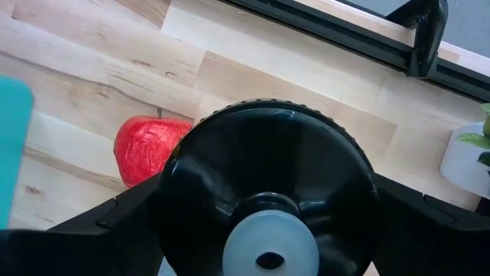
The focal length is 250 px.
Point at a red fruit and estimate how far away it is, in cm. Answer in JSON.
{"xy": [148, 136], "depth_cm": 20.7}
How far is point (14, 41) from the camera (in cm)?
27.8
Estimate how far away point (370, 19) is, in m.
0.255
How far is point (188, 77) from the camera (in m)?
0.274
